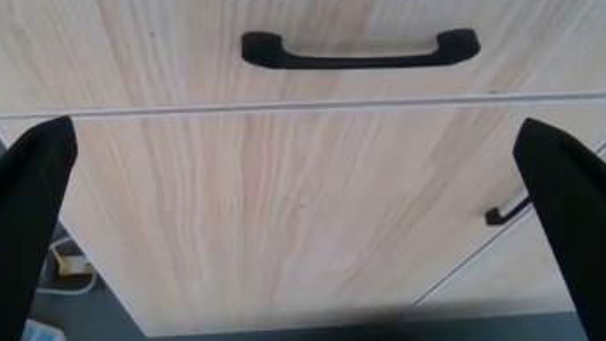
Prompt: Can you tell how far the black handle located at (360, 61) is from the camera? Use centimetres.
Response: 29.9 centimetres

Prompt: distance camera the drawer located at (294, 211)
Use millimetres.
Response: 512 millimetres

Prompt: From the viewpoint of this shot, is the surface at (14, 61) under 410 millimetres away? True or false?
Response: true

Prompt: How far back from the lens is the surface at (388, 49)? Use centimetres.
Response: 31.9 centimetres

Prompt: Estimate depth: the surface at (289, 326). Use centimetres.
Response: 93.6 centimetres

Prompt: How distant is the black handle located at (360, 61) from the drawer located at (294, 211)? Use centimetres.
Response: 23.5 centimetres

